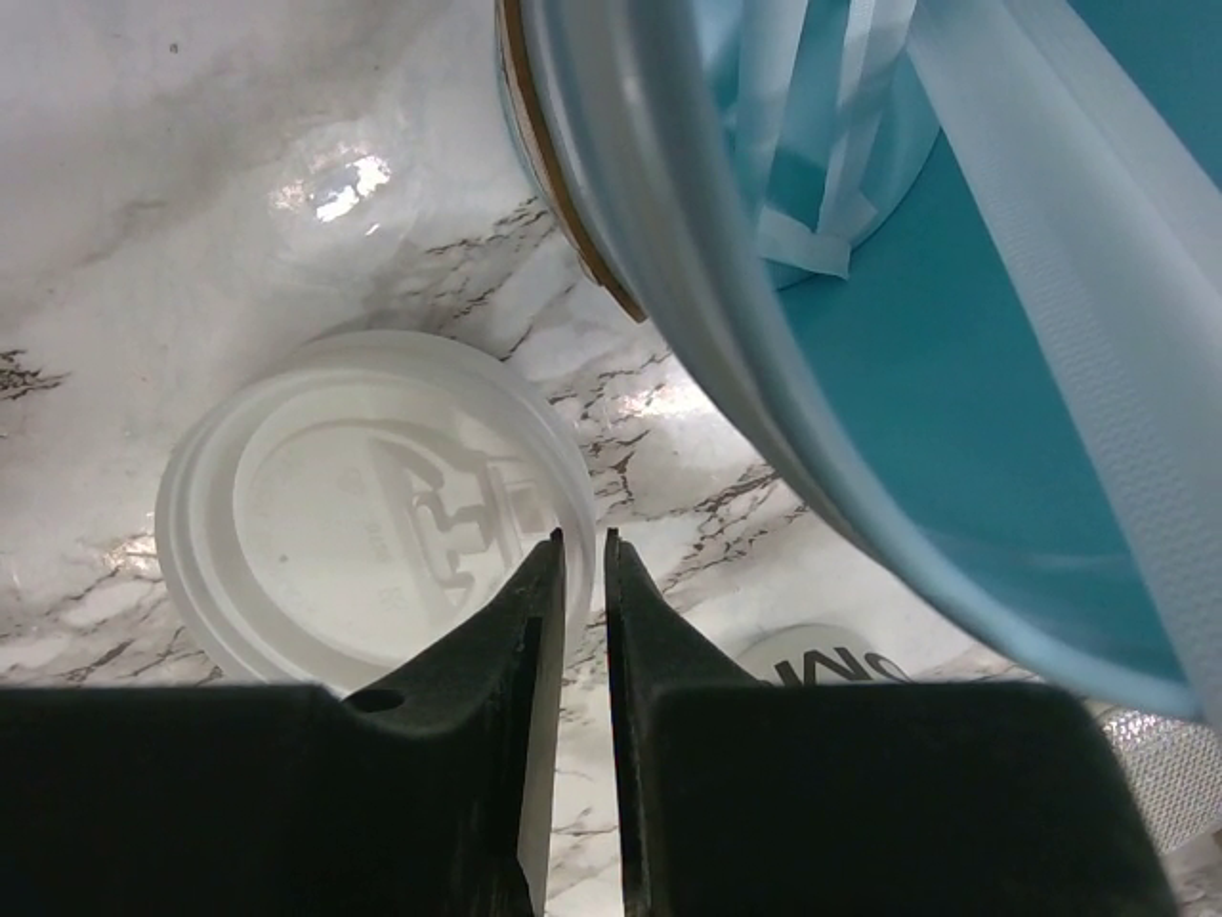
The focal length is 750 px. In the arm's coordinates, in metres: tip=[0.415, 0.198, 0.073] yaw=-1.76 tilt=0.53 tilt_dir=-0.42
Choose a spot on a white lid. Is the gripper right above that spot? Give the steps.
White lid: pixel (350, 507)
Going straight down, the gripper lands at: (570, 492)
Offset right in the image ≈ -0.054 m
Offset up in the image ≈ -0.002 m
Image right, in the arm's axes = (cos(yaw), sin(yaw)) = (cos(-1.76), sin(-1.76)) = (-0.188, -0.982)
Image up, in the arm's axes = (-sin(yaw), cos(yaw)) = (0.982, -0.188)
Move = offset right · image right + offset up · image up = -0.054 · (-0.188, -0.982) + (-0.002) · (0.982, -0.188) = (0.008, 0.053) m
New position = tip + move = (0.415, 0.198) + (0.008, 0.053) = (0.423, 0.251) m
Length of the move = √(0.008² + 0.053²) = 0.054 m
Lined up (within 0.02 m)? 0.054 ≥ 0.02, so no
